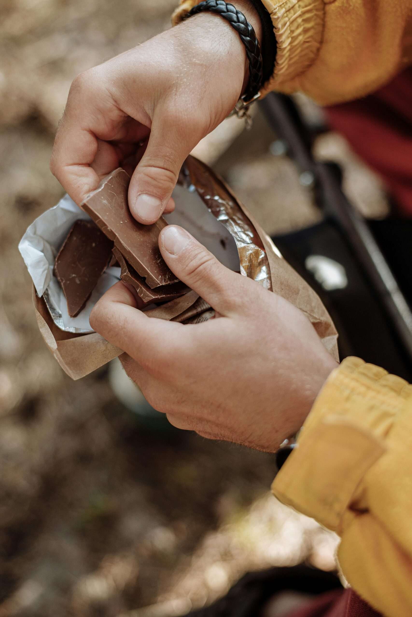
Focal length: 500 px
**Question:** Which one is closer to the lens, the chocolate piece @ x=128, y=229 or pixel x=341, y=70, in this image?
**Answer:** chocolate piece @ x=128, y=229

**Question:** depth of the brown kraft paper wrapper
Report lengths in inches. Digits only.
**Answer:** 11.1

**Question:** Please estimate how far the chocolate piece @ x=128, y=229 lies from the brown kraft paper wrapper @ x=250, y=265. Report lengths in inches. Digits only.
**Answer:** 2.8

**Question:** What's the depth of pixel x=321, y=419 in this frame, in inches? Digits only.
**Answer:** 8.9

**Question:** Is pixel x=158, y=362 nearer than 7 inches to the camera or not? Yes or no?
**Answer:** no

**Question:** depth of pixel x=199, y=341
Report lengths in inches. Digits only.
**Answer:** 9.8

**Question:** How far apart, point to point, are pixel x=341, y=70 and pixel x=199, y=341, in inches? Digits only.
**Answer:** 8.1

